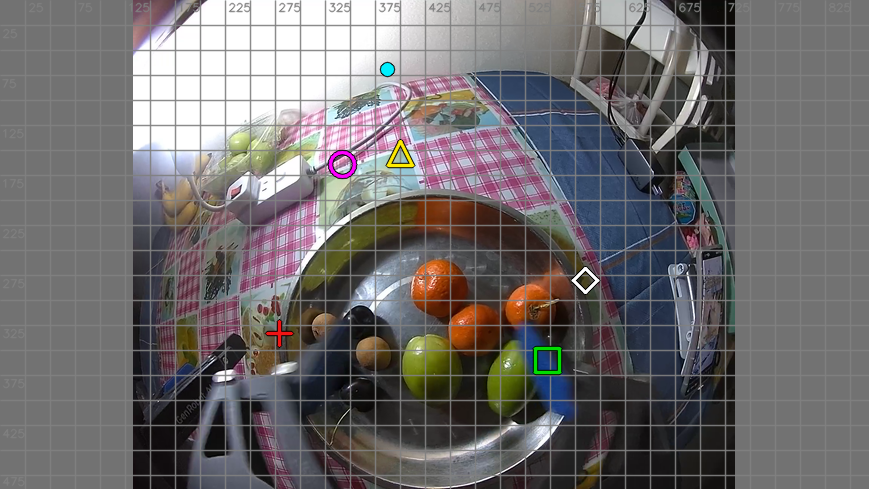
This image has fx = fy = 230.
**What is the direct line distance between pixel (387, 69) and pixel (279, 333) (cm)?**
Roughly 42.1 cm in a straight line.

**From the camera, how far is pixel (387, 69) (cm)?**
Pixel (387, 69) sits about 29.8 cm away.

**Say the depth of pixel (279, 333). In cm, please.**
Estimated at 14.6 cm.

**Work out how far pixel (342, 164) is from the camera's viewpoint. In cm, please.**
It's roughly 24.6 cm from the lens.

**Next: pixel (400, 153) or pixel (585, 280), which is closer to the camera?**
That's pixel (585, 280).

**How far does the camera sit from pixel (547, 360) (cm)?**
It's 7.1 cm away.

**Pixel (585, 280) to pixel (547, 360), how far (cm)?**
I'd say 13.4 cm.

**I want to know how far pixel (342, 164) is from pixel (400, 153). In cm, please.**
7.3 cm or so.

